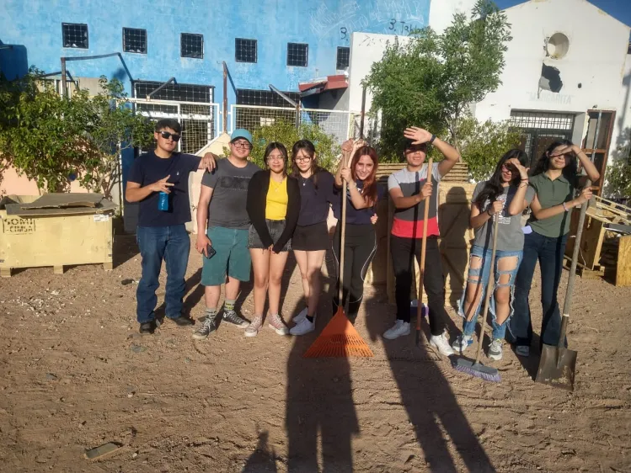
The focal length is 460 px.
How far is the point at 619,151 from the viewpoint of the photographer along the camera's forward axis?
12.9 meters

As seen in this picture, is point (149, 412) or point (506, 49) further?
point (506, 49)

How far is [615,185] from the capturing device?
42.4 feet

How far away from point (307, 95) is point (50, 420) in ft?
52.3

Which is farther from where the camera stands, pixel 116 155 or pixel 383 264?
pixel 116 155

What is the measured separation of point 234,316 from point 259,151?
5.91 m

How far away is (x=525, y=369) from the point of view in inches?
160

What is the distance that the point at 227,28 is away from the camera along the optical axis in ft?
58.5

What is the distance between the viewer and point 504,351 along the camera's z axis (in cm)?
440

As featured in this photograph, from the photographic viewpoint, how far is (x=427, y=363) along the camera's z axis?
4126mm

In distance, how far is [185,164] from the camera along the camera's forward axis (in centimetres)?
443

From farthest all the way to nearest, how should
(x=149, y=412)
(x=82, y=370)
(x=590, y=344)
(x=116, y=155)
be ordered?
1. (x=116, y=155)
2. (x=590, y=344)
3. (x=82, y=370)
4. (x=149, y=412)

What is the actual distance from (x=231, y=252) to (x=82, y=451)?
206 centimetres

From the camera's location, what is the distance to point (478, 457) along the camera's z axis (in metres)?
2.91

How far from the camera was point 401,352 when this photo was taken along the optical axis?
434 centimetres

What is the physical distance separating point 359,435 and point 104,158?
9284 millimetres

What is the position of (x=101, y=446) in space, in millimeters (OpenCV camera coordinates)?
(-1327, 1303, 2880)

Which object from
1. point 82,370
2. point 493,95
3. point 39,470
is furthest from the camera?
point 493,95

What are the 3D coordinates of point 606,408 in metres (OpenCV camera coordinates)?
(2.20, 1.30, 3.51)

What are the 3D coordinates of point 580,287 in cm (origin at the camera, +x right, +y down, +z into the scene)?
(374, 72, 657)

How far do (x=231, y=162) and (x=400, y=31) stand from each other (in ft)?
54.8

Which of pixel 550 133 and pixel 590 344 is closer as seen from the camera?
pixel 590 344

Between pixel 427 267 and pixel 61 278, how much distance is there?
5.02m
